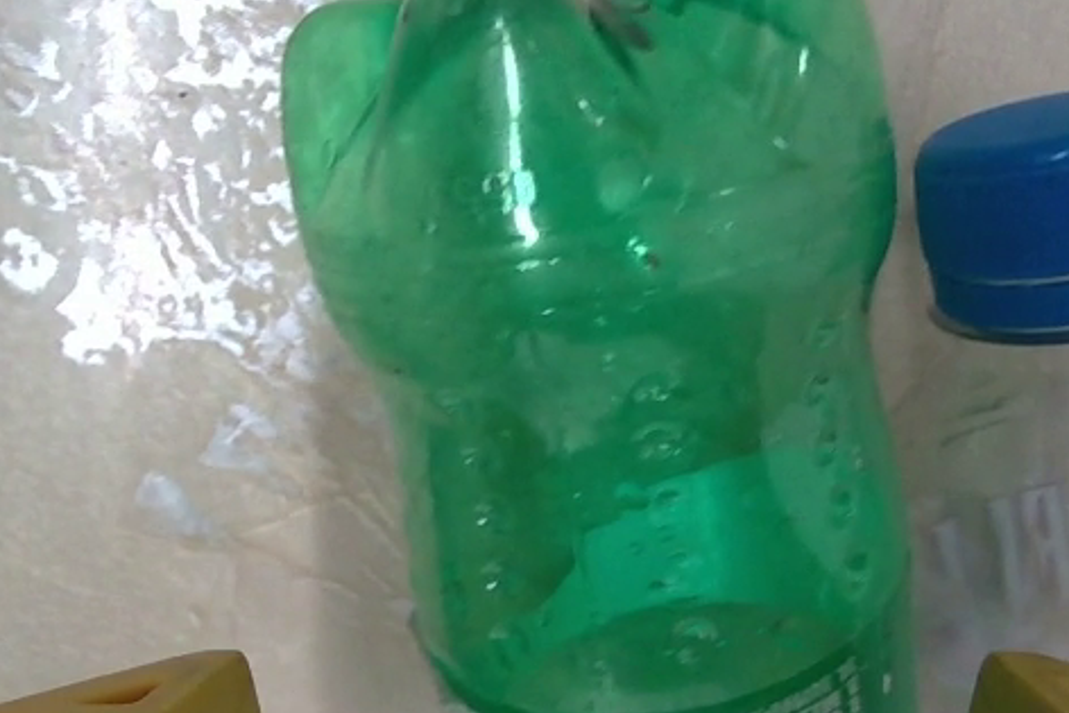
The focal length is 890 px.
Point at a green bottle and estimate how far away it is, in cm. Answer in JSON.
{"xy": [635, 490], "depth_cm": 8.5}
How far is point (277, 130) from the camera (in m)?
0.12
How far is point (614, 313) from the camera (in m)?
0.08
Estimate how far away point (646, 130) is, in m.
0.07
